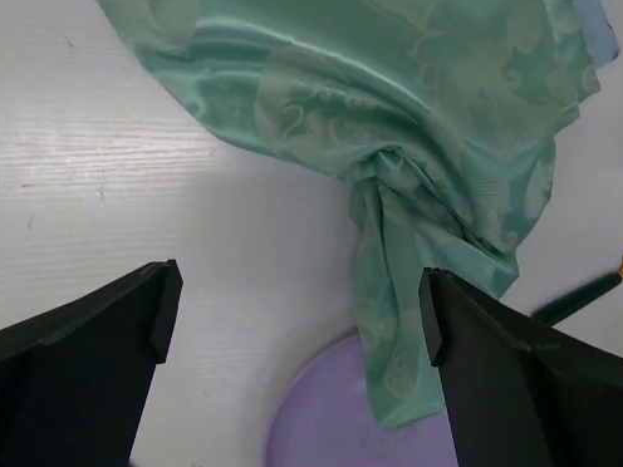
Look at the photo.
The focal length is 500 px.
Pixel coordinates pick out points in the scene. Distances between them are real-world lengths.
point column 511, row 14 to point column 343, row 219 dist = 6.9 inches
camera depth of point column 343, row 219 = 13.8 inches
closest to lens, point column 333, row 117 or point column 410, row 432 = point column 333, row 117
which nearer point column 548, row 241 vs point column 511, row 14 = point column 511, row 14
point column 485, row 52 distance from lens = 11.7 inches
camera-to-point column 593, row 309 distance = 15.7 inches
measured distance point column 593, row 309 to point column 548, row 241 = 3.2 inches
